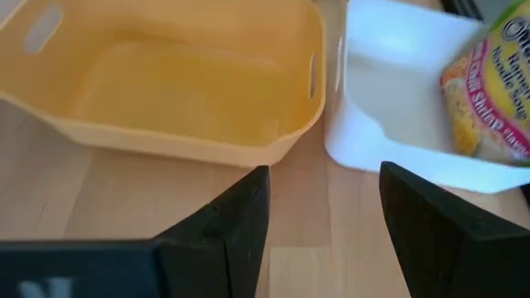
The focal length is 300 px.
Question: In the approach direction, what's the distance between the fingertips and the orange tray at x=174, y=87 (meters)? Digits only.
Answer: 0.175

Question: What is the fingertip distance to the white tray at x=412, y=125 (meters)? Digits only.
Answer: 0.224

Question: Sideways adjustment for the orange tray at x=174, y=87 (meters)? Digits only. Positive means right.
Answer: -0.119

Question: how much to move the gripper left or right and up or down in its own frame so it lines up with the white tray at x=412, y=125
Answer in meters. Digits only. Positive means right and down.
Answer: [0.111, 0.043]

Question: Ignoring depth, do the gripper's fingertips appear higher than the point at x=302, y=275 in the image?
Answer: yes

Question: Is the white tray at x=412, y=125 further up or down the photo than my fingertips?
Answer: up

